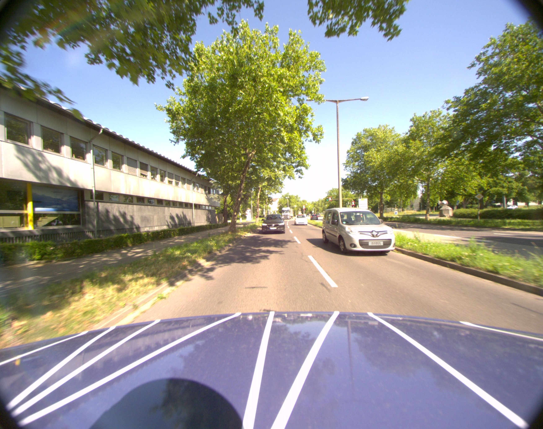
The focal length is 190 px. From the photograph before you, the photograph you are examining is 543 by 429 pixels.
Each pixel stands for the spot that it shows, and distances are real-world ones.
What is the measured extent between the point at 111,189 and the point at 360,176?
36676mm

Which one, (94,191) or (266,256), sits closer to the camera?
(266,256)

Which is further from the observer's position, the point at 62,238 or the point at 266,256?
the point at 62,238

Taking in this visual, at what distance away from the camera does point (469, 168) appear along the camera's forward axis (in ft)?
67.1

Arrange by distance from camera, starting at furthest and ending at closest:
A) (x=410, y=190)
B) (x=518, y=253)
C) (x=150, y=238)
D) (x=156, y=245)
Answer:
(x=410, y=190), (x=150, y=238), (x=156, y=245), (x=518, y=253)

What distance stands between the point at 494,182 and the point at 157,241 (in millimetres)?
51650

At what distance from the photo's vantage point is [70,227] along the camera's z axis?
518 inches

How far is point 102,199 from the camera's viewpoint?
616 inches

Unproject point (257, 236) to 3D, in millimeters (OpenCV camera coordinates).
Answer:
(-1133, 1562, 14728)

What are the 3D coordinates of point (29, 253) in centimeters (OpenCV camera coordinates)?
(-962, 147, 754)

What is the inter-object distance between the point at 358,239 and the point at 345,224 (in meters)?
2.20

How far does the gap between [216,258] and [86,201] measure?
13505 mm

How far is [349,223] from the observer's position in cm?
947

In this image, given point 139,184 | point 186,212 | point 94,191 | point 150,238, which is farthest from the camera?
point 186,212

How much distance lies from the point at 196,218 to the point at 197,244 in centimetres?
2185

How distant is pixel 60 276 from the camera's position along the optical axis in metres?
6.19

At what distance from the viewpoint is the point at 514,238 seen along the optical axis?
33.4 feet

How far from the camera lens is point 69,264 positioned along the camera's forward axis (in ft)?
25.8

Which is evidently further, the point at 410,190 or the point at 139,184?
the point at 410,190

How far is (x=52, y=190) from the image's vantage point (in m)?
12.3

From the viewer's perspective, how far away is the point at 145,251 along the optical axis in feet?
33.7

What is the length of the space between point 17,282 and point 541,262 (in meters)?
15.7

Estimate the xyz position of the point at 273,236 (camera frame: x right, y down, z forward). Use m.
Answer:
(0.07, 1.50, 14.39)
